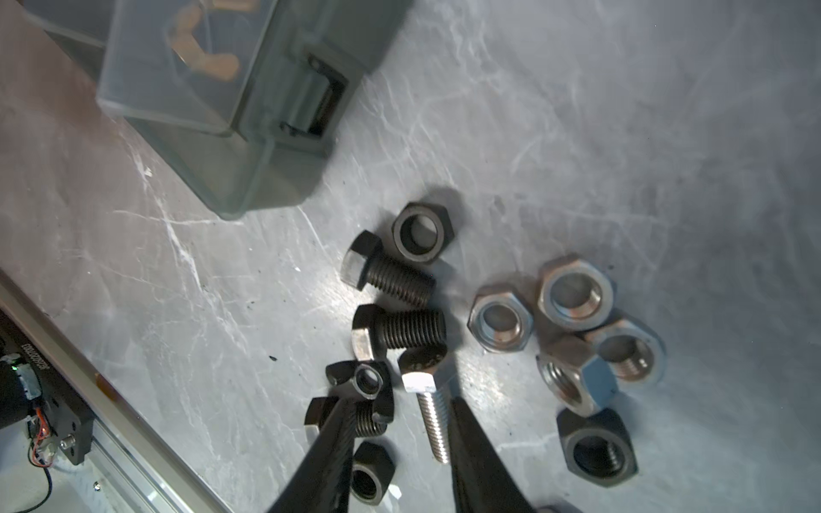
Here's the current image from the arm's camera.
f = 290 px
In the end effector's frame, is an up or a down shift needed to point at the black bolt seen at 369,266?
Up.
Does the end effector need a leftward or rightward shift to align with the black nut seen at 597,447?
Right.
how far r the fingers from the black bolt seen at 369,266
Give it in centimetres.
~5.5 cm.
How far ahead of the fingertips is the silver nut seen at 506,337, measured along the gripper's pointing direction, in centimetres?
~2.8 cm.
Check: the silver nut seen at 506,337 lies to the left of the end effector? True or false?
False.
